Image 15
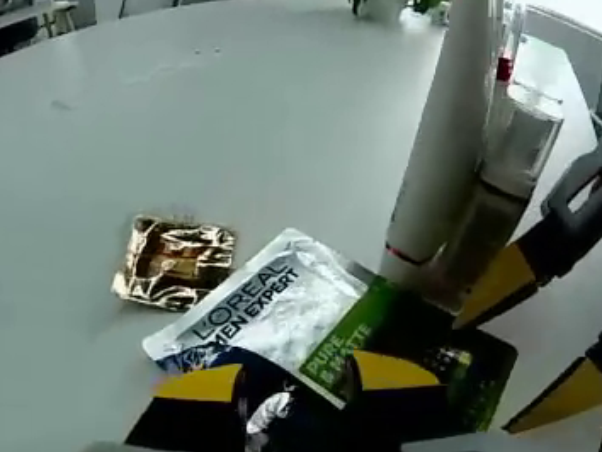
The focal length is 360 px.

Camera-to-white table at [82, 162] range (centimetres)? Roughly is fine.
approximately 27 centimetres
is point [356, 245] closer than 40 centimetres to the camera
yes
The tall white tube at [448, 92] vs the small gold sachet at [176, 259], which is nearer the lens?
the tall white tube
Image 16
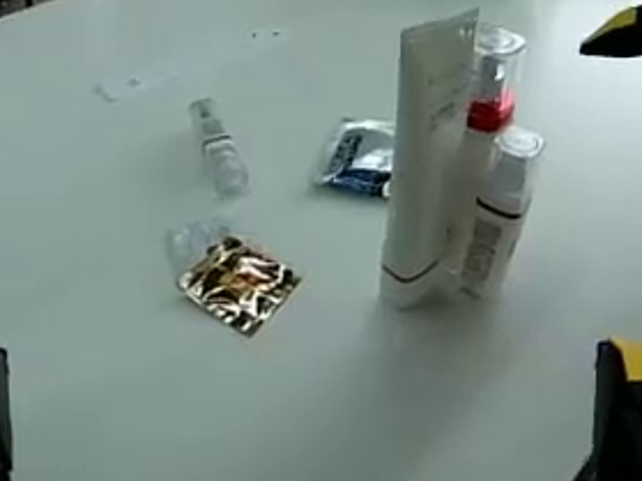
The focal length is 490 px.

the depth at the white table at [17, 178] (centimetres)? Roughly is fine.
approximately 41 centimetres
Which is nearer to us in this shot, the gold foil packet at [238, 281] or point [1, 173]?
the gold foil packet at [238, 281]
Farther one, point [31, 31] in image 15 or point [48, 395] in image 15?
point [31, 31] in image 15
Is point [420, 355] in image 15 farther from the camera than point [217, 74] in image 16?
no
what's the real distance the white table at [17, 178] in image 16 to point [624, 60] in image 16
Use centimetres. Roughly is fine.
approximately 83 centimetres
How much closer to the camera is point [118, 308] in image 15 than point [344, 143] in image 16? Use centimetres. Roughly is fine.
27 centimetres
